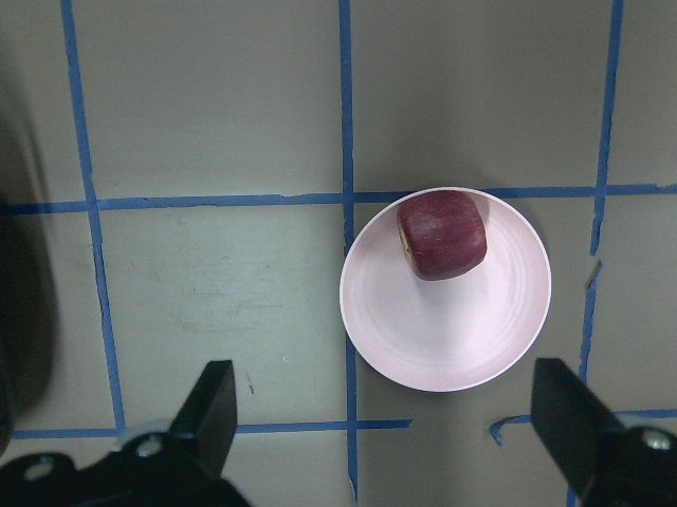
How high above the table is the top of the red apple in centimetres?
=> 8.1 centimeters
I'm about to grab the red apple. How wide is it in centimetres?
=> 6.7 centimeters
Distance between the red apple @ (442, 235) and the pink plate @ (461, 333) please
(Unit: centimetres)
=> 14.2 centimeters
